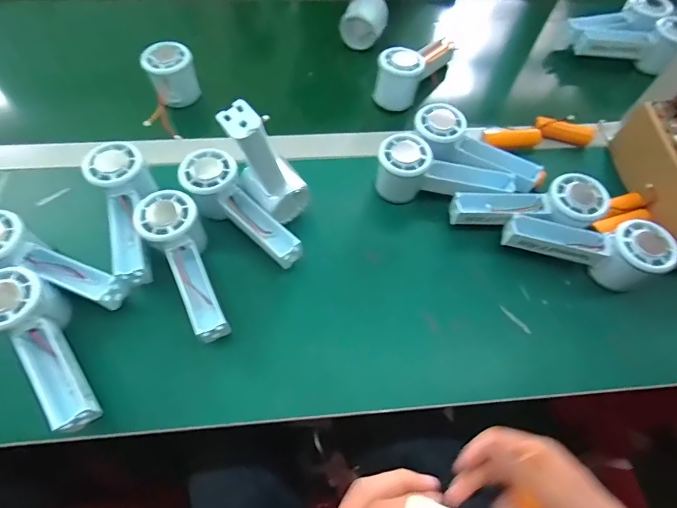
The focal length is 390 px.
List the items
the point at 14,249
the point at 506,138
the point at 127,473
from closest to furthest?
the point at 14,249, the point at 506,138, the point at 127,473

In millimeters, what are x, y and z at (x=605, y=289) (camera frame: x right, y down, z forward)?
(283, 38, 410)

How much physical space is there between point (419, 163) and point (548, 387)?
0.849 ft

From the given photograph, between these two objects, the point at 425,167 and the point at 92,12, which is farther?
the point at 92,12

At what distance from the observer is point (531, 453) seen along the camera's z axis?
0.298 meters

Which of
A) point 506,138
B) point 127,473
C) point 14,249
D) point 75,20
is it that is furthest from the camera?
point 75,20

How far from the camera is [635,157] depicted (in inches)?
18.01

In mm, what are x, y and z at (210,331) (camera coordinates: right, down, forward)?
(-114, 69, 346)

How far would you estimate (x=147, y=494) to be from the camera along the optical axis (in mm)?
810

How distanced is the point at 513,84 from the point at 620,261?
65.9 cm

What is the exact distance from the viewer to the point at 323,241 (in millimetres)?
449

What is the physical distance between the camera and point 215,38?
3.411ft

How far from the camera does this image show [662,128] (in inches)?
16.80

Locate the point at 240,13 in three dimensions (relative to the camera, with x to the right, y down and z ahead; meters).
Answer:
(-0.251, -0.618, 0.994)

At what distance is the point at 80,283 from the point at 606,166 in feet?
2.059

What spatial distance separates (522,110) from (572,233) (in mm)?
648

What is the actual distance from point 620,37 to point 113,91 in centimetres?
111.9

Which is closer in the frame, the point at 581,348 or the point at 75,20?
the point at 581,348

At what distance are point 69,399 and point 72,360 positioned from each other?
1.37 inches

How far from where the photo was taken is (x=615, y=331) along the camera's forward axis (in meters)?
0.392

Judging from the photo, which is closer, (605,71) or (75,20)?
(605,71)

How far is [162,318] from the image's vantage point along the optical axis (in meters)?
0.388

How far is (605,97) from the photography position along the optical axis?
678 mm
